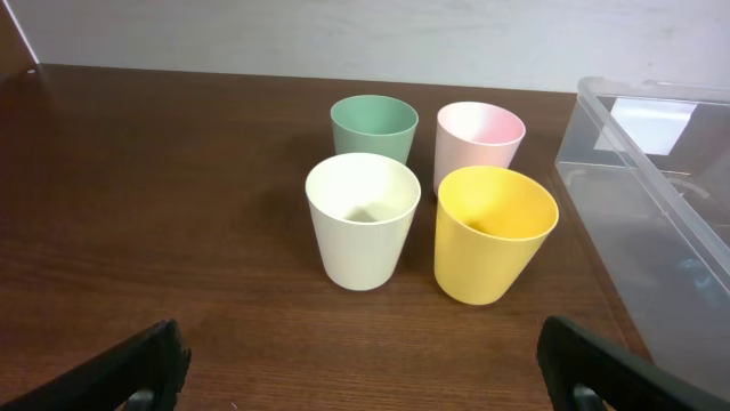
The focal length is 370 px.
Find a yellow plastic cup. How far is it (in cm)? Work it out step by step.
Pixel: (497, 209)
Opposite edges: (439, 285), (519, 174)
Size in pixels = sqrt((519 - 439)^2 + (285 - 174)^2) = 137 px
Physical size: about 10.2 cm
Distance = focal length * physical size / size in pixels = 370 * 10.2 / 137 = 27.5 cm
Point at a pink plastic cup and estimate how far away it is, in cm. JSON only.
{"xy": [480, 130], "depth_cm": 36.0}
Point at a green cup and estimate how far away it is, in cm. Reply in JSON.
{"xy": [373, 119], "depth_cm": 36.6}
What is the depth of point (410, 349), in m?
0.254
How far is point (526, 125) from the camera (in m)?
0.506
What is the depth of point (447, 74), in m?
0.586
